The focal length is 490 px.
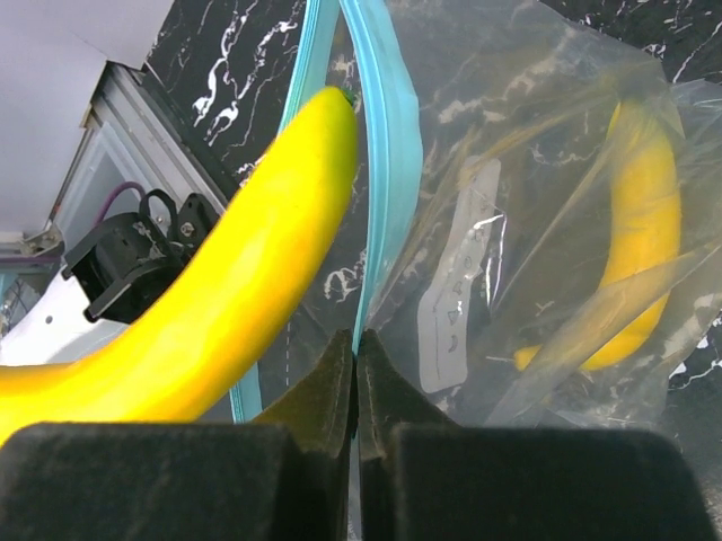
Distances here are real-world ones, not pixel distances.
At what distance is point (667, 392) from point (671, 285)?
0.219 feet

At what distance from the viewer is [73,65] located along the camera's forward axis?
57.0cm

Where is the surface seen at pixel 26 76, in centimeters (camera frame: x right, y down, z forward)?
(-37.7, -21.9, 54.7)

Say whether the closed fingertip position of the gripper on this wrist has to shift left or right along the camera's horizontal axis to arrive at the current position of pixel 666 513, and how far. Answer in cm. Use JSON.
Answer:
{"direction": "right", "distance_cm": 2.1}

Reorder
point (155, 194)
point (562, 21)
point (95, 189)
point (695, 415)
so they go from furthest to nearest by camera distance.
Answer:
1. point (95, 189)
2. point (155, 194)
3. point (562, 21)
4. point (695, 415)

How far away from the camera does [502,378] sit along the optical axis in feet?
1.09

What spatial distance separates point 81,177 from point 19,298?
24.1 centimetres

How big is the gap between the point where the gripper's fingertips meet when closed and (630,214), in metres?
0.23

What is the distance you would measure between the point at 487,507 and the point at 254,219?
0.10 m

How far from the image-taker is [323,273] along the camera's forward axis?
0.44 metres

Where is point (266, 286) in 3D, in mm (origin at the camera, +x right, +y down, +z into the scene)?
(-24, 4, 126)

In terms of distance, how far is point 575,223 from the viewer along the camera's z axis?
12.39 inches

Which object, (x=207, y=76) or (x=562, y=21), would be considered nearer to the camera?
(x=562, y=21)

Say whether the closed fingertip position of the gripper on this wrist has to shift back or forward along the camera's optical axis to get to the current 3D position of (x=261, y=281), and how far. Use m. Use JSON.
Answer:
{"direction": "back", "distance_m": 0.024}

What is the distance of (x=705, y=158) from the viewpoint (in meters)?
0.28

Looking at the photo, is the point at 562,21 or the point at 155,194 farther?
the point at 155,194

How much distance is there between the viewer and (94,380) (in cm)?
12.8

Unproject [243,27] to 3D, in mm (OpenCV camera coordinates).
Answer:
(-117, -241, 484)

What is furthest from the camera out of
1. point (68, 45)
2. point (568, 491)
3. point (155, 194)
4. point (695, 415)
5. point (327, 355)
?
point (68, 45)

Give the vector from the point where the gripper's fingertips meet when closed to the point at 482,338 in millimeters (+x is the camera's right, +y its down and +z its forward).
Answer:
(86, 27, 190)

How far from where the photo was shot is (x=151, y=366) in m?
0.12

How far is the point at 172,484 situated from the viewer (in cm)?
3.2

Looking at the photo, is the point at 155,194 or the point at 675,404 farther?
the point at 155,194

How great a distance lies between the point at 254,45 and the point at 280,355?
302 mm

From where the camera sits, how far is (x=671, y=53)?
0.29 metres

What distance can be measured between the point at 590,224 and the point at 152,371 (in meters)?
0.28

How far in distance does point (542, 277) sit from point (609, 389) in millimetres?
82
